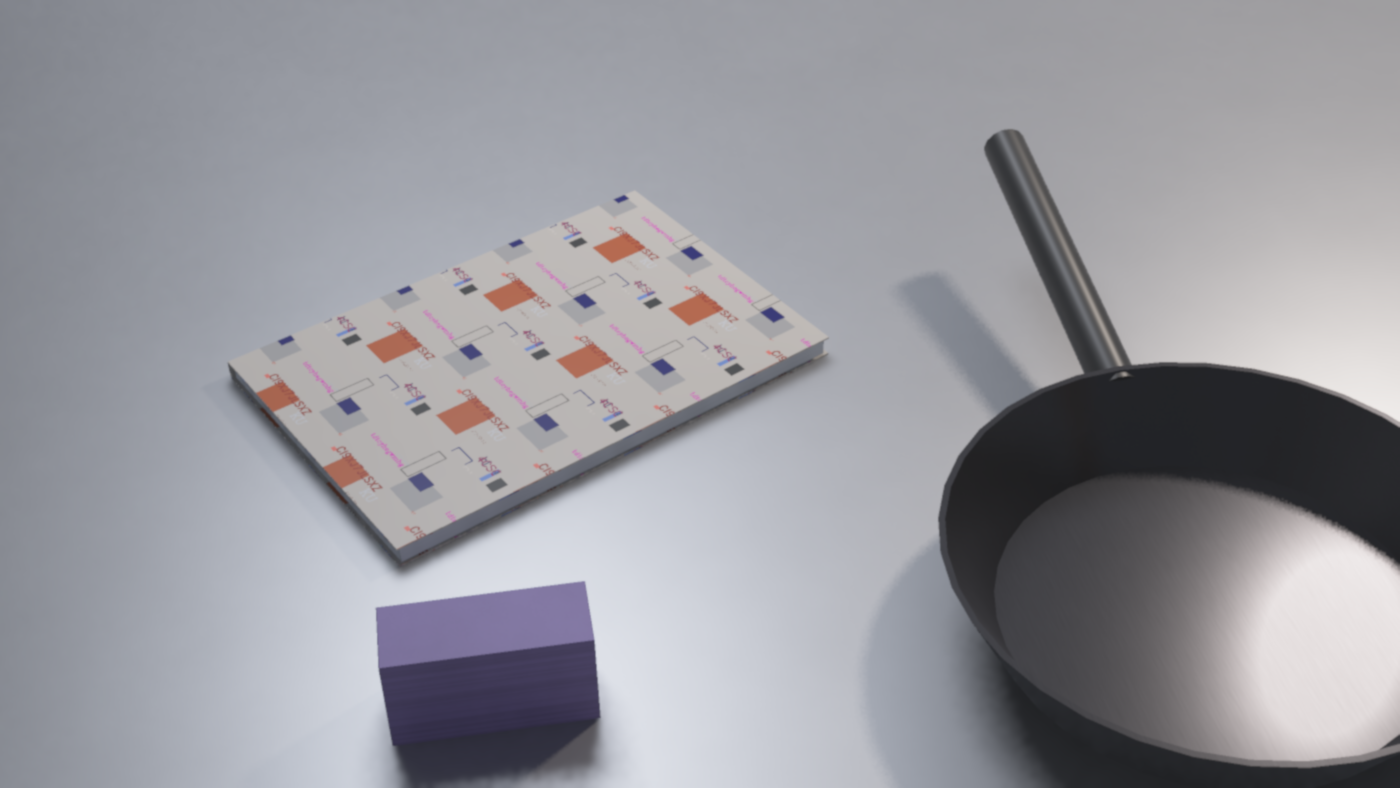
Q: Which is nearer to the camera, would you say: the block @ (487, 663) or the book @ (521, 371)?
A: Of the block @ (487, 663) and the book @ (521, 371), the camera is closer to the block.
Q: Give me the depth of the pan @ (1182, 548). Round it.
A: The z-distance from the camera to the pan @ (1182, 548) is 0.85 meters.
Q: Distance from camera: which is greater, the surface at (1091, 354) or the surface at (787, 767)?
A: When the surface at (1091, 354) and the surface at (787, 767) are compared by camera distance, the farther is the surface at (1091, 354).
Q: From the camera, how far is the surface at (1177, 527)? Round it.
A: Measured from the camera, the surface at (1177, 527) is 0.86 meters away.
